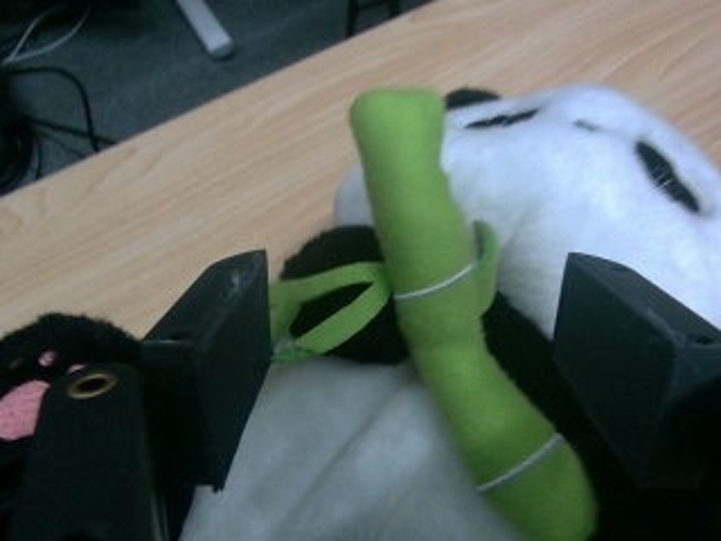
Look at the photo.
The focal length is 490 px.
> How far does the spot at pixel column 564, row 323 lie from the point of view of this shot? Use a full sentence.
Relative to the camera, the spot at pixel column 564, row 323 sits at a depth of 9.2 centimeters.
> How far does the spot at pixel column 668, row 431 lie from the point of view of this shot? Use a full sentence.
Relative to the camera, the spot at pixel column 668, row 431 sits at a depth of 6.7 centimeters.
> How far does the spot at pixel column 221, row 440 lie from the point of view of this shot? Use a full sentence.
Relative to the camera, the spot at pixel column 221, row 440 sits at a depth of 7.4 centimeters.
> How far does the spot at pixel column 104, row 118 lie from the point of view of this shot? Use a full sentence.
Relative to the camera, the spot at pixel column 104, row 118 sits at a depth of 125.8 centimeters.
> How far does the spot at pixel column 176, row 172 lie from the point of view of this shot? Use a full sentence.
Relative to the camera, the spot at pixel column 176, row 172 sits at a depth of 28.0 centimeters.
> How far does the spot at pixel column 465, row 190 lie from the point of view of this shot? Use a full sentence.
Relative to the camera, the spot at pixel column 465, row 190 sits at a depth of 12.5 centimeters.
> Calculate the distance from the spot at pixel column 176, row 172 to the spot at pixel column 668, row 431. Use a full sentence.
The vector from the spot at pixel column 176, row 172 to the spot at pixel column 668, row 431 has a length of 27.1 centimeters.
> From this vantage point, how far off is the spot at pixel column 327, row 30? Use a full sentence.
The range from the camera to the spot at pixel column 327, row 30 is 133.1 centimeters.
